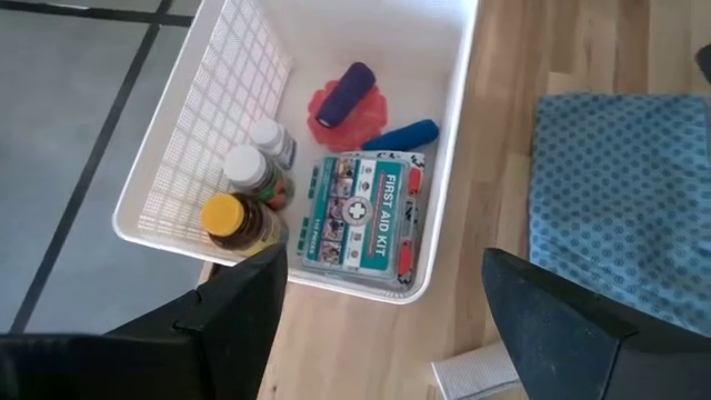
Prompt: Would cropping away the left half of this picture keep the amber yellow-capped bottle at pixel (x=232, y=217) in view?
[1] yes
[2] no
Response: 2

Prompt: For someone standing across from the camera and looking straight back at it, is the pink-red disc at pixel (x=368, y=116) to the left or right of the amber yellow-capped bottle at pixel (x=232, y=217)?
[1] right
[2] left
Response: 2

